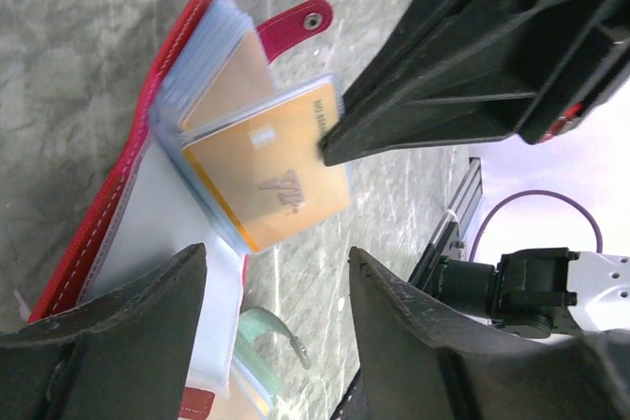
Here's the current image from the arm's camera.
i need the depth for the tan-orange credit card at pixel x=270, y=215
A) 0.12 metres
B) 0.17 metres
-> B
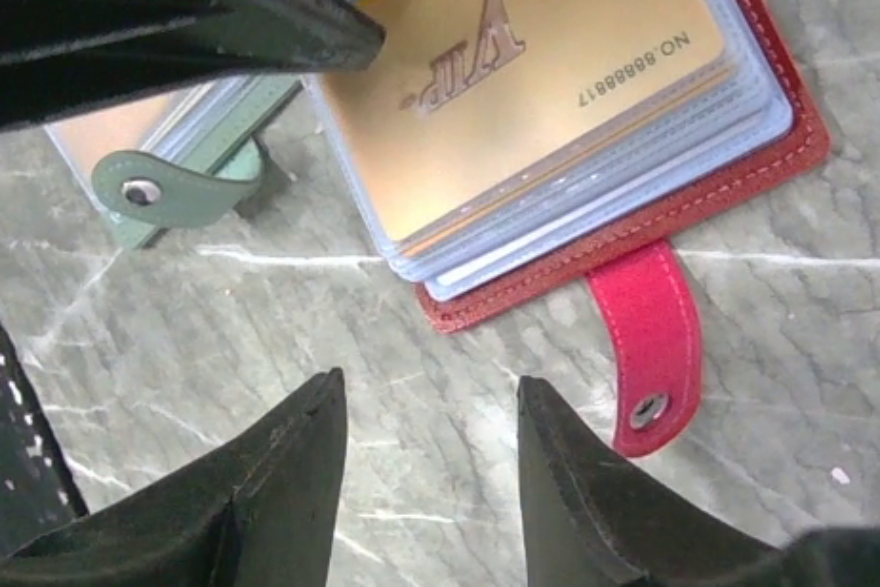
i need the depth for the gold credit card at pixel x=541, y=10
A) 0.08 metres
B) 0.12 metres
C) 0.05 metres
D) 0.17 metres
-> D
